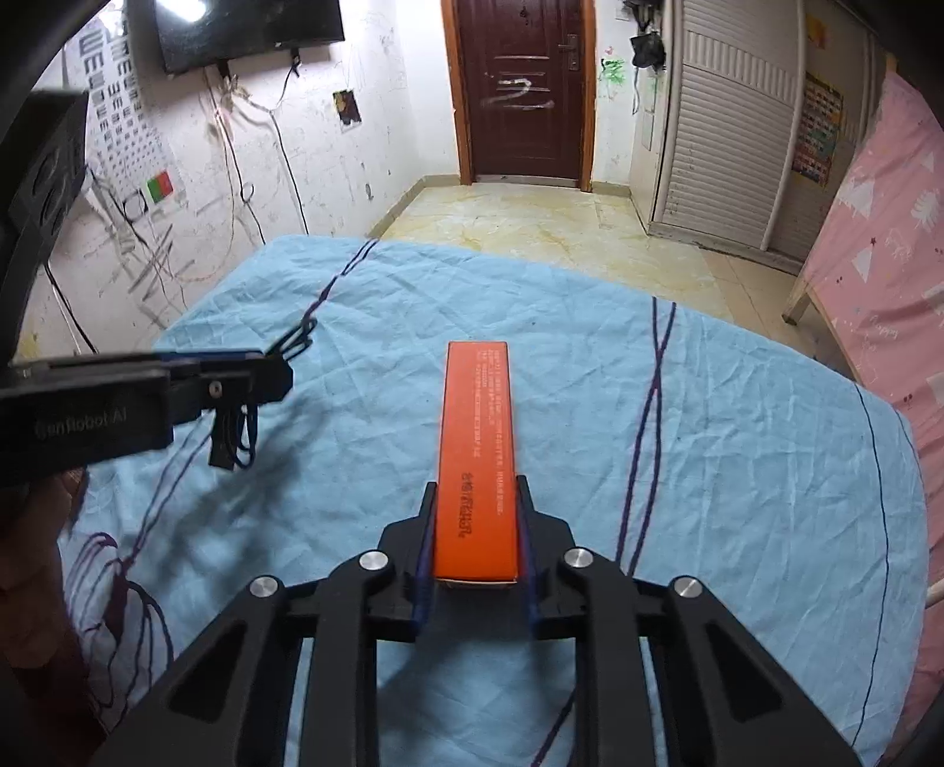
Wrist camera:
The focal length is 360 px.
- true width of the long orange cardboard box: 2.4 centimetres
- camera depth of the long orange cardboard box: 11.8 centimetres
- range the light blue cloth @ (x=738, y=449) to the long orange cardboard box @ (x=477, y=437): 12.0 centimetres
